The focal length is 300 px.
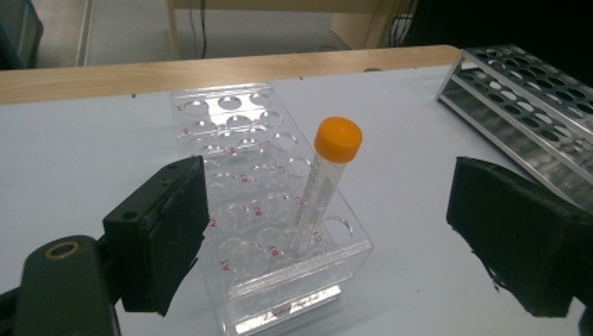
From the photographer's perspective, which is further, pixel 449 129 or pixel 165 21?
pixel 165 21

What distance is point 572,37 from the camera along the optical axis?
2.864 feet

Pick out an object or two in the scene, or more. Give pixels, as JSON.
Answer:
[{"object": "clear plastic rack", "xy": [279, 230]}]

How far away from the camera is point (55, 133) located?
270 millimetres

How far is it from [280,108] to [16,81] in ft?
1.069

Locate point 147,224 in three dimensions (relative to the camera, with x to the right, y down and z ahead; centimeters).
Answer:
(-3.1, 1.2, 6.3)

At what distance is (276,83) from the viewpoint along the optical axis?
0.380 metres

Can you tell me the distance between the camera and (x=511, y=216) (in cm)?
7.5

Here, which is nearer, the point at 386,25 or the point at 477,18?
the point at 477,18

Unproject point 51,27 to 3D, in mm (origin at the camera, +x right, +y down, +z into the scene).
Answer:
(-1362, -782, 1673)

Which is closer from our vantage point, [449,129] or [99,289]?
[99,289]

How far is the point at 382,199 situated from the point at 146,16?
2234mm

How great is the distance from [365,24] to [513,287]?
1.967 m

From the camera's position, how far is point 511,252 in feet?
0.245

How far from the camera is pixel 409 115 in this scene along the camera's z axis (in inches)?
14.89

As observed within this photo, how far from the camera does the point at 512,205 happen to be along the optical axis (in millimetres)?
74

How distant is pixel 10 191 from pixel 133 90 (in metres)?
0.175

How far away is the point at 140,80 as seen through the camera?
0.374 meters
